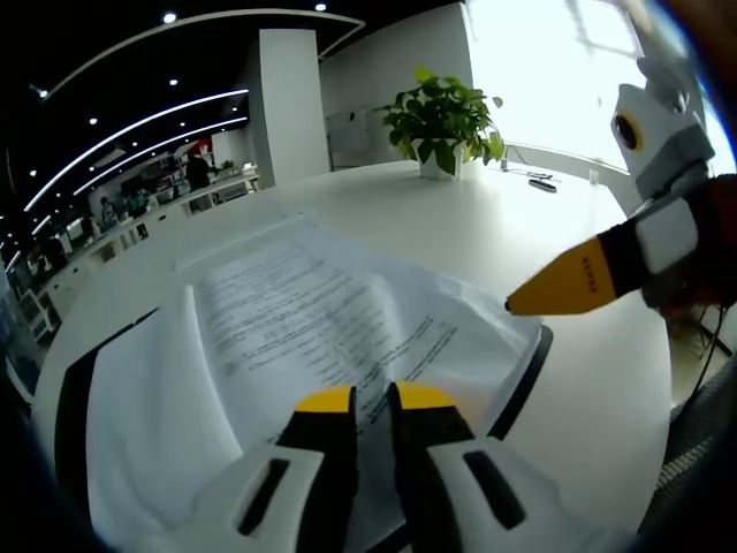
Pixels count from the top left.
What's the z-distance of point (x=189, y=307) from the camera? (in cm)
19.5 cm
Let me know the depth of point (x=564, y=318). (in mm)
153 mm
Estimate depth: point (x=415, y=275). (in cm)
20.8 cm
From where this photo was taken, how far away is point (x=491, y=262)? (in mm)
239 mm
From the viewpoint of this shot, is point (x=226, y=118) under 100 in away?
No
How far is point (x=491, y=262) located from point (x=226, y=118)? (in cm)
700.6 cm
